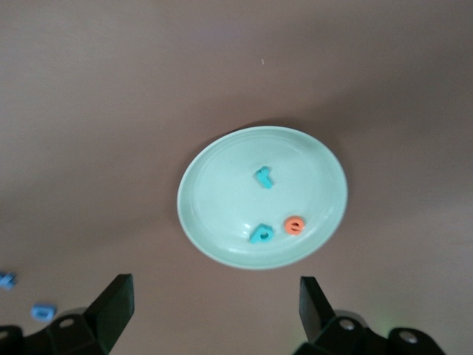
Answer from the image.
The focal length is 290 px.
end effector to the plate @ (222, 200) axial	194 mm.
